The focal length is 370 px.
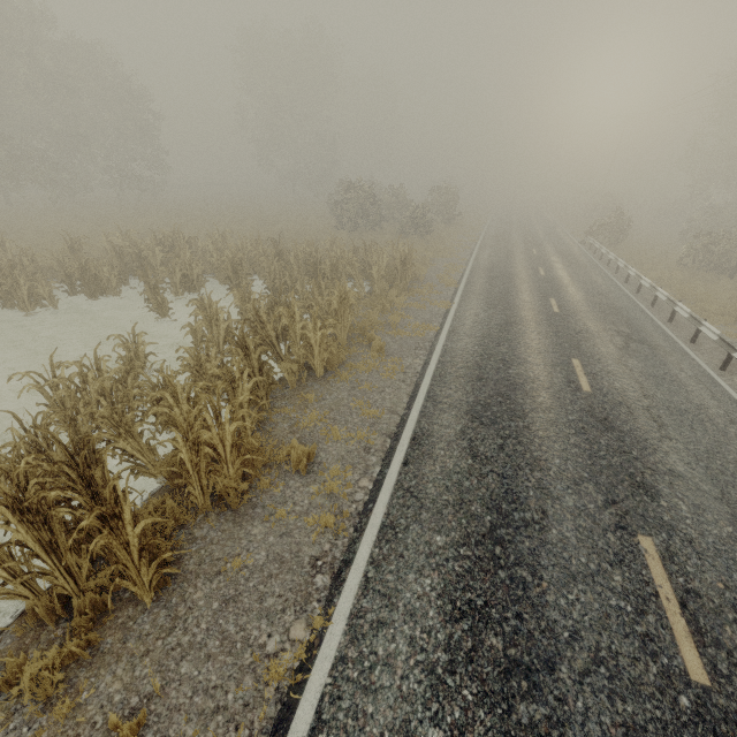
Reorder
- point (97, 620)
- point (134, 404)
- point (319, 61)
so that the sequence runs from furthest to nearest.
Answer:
point (319, 61), point (134, 404), point (97, 620)

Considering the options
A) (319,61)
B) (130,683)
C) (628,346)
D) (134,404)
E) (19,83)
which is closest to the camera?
(130,683)

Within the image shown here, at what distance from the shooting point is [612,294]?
1628 cm

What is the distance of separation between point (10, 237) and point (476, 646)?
88.6ft

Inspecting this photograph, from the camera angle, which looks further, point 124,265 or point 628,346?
point 124,265

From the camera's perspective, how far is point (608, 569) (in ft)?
15.4

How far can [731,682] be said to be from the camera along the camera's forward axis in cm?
369

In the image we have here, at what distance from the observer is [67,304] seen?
13.6 meters

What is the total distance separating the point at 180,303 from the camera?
47.3 feet

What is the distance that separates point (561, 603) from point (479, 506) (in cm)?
153

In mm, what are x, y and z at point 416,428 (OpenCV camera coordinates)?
(933, 1180, 7195)

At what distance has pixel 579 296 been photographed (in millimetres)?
15484

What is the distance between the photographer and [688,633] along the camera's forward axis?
13.3 feet

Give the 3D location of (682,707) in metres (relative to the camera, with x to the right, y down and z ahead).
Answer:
(2.97, 3.21, 3.49)

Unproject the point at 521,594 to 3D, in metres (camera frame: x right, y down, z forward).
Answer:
(1.81, 2.68, 4.37)

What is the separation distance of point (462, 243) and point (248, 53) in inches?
1290

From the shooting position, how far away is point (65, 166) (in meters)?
30.0

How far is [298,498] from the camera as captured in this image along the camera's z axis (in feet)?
19.0

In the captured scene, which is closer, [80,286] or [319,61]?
[80,286]

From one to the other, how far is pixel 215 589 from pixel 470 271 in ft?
58.1
